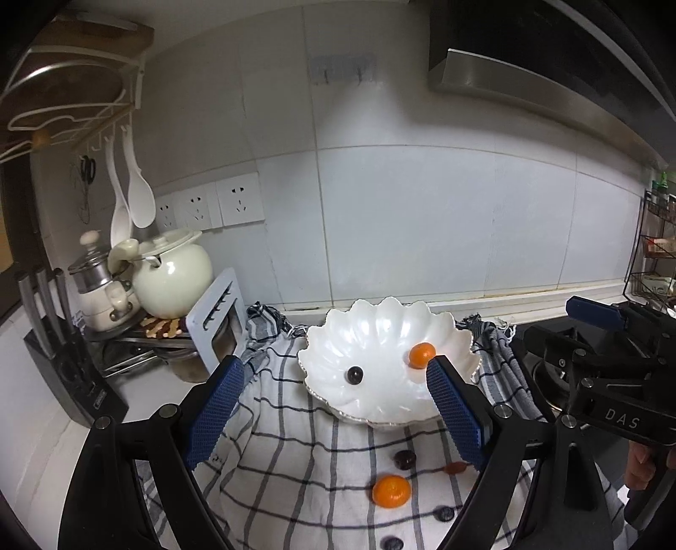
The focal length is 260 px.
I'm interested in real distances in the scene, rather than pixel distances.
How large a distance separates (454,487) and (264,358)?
15.11 inches

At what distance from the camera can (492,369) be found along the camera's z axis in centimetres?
38.3

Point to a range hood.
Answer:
(528, 85)

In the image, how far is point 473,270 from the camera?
492 millimetres

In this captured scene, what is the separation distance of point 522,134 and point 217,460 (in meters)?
0.769

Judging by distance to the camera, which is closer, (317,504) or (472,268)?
(317,504)

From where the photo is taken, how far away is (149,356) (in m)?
0.407

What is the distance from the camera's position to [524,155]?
0.364 m

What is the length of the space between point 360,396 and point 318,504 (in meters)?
0.184

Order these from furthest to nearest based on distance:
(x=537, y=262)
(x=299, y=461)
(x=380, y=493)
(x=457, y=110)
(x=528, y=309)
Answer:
1. (x=528, y=309)
2. (x=537, y=262)
3. (x=457, y=110)
4. (x=299, y=461)
5. (x=380, y=493)

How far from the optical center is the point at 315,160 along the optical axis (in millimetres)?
406

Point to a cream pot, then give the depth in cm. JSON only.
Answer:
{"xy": [172, 278], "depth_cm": 35.4}

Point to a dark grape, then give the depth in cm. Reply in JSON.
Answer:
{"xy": [404, 458], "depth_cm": 26.7}

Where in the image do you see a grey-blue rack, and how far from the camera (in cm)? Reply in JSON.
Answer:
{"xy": [220, 320], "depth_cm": 40.5}

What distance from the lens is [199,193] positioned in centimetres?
42.6

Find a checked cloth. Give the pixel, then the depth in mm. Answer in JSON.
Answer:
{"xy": [295, 466], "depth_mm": 287}

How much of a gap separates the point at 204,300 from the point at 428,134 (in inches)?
18.01

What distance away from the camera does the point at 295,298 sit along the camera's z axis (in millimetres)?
540

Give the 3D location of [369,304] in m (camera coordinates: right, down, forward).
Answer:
(0.068, 0.034, 0.507)

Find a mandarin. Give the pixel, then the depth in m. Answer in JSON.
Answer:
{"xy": [422, 354], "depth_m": 0.402}

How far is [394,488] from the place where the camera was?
0.222 metres

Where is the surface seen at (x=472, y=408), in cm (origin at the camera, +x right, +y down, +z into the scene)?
(4.6, 4.0, 7.0)

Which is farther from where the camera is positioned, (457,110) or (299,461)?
(457,110)
